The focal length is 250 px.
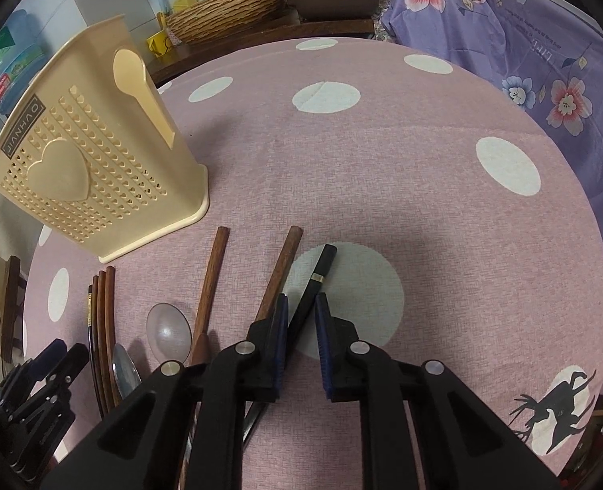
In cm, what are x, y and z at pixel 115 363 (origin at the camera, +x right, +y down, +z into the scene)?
(-12.2, 7.9, 11.2)

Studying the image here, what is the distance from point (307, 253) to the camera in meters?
0.145

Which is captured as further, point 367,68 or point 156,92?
point 367,68

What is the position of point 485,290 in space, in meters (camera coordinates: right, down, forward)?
(0.108, 0.027, 0.113)

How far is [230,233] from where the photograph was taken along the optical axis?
0.162 metres

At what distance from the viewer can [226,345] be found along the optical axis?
128mm

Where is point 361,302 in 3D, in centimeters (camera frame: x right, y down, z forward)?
(3.2, 3.1, 12.7)

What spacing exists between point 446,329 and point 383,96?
217 millimetres

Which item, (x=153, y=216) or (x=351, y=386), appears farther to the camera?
(x=153, y=216)

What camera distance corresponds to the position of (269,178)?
6.98 inches

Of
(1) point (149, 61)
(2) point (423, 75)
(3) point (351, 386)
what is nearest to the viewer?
(3) point (351, 386)

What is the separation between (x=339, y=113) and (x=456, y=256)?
0.520ft

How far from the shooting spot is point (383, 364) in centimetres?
6.8

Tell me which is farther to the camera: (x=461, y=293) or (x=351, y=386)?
(x=461, y=293)

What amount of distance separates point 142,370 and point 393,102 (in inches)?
12.17

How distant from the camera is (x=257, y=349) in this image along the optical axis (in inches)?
3.00

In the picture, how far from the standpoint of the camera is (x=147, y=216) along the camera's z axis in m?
0.153

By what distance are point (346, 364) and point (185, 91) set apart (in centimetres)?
42.4

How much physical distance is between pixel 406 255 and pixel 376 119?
13.0 centimetres

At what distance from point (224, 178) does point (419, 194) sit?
0.148 m

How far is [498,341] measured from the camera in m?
0.097

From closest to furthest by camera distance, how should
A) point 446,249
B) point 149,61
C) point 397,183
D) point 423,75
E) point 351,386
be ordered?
point 351,386
point 446,249
point 397,183
point 423,75
point 149,61

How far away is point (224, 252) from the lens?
0.157m
